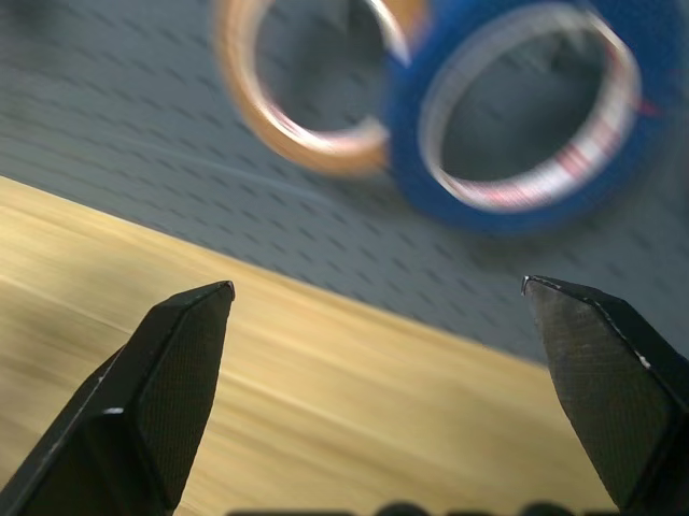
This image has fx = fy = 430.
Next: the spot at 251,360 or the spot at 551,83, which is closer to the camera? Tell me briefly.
Going with the spot at 551,83.
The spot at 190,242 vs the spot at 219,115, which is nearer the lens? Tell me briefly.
The spot at 219,115 is in front.
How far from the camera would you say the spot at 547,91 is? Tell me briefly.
The camera is 17.8 centimetres from the spot at 547,91.
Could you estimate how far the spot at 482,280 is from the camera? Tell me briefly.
Maybe 28.1 centimetres.
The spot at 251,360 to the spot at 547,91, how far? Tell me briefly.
Approximately 24.1 centimetres.
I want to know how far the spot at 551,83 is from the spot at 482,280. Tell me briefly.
approx 13.8 centimetres
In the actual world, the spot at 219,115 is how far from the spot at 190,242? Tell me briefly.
14.1 centimetres
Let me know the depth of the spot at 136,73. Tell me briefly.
Depth: 27.1 centimetres.
